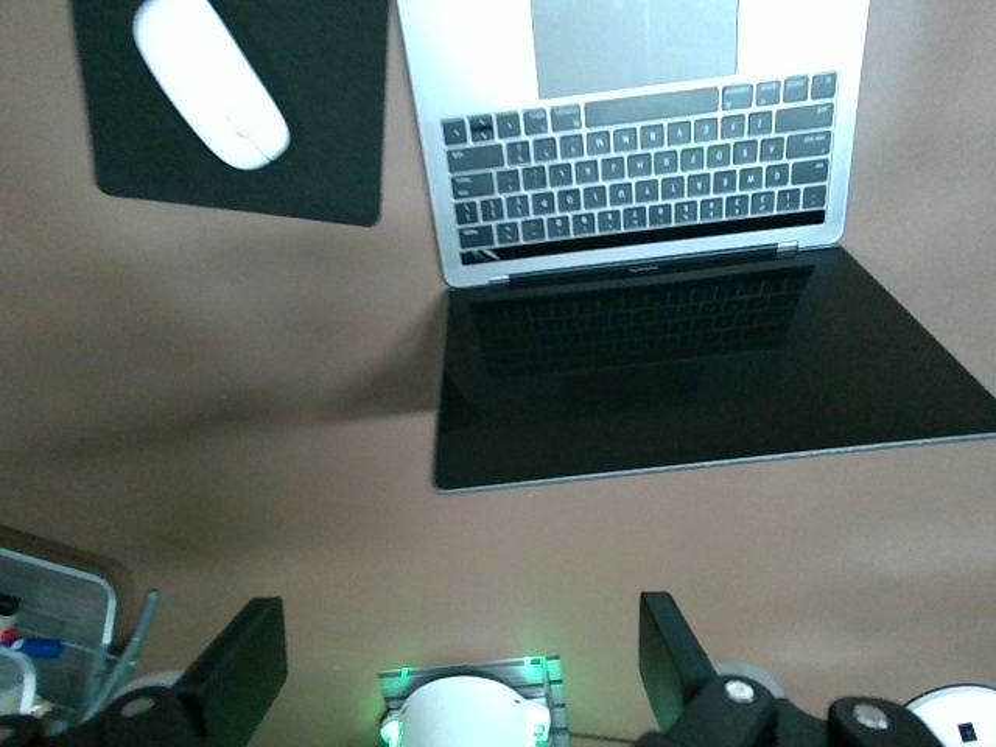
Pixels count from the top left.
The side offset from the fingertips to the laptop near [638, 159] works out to 10.7 centimetres to the right.
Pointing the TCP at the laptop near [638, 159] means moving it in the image up.
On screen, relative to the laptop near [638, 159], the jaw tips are lower.
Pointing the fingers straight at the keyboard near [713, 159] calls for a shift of 16.1 centimetres to the right and 19.7 centimetres up.
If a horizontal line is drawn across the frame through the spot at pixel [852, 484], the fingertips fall below it.
